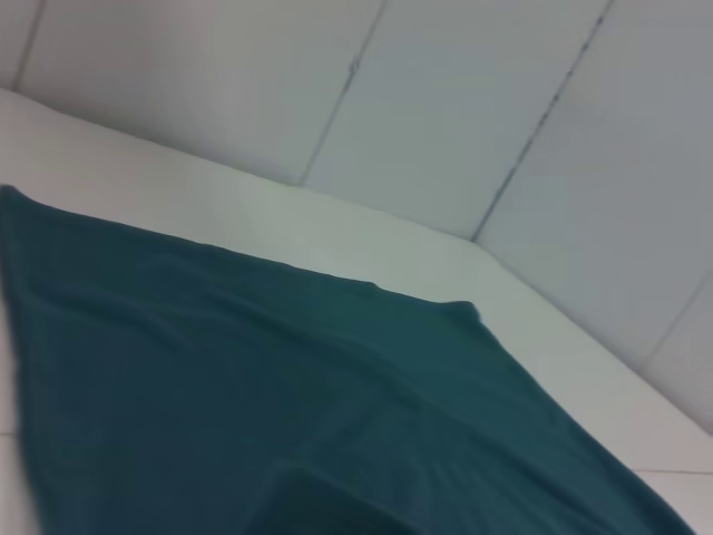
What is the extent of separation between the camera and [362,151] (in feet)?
3.386

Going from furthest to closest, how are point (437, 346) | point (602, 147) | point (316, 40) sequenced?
point (602, 147)
point (316, 40)
point (437, 346)

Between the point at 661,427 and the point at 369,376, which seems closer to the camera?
the point at 369,376

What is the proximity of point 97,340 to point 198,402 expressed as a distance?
0.247 feet

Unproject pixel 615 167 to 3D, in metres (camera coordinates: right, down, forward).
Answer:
(0.403, -0.159, 1.037)

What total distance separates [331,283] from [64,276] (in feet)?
0.943

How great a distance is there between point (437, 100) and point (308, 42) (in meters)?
0.237

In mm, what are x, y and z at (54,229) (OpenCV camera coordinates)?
(-227, -33, 525)

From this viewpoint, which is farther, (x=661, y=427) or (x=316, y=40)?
(x=316, y=40)

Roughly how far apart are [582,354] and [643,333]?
12.0cm

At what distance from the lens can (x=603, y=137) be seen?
1062 millimetres

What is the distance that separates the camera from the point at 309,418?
1.494ft

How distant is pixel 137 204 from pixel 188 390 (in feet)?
0.958

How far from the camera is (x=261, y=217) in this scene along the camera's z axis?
79.5 cm

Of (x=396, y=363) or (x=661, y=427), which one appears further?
(x=661, y=427)

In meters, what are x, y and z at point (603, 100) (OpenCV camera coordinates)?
(0.397, -0.269, 1.072)

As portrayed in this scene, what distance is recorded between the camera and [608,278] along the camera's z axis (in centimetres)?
101.9

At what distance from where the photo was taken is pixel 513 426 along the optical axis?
593mm

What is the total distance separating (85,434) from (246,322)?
0.658ft

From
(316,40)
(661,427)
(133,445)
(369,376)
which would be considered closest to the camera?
(133,445)

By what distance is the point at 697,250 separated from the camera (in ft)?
3.017

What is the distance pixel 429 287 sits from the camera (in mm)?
859

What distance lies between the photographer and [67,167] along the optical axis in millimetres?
658
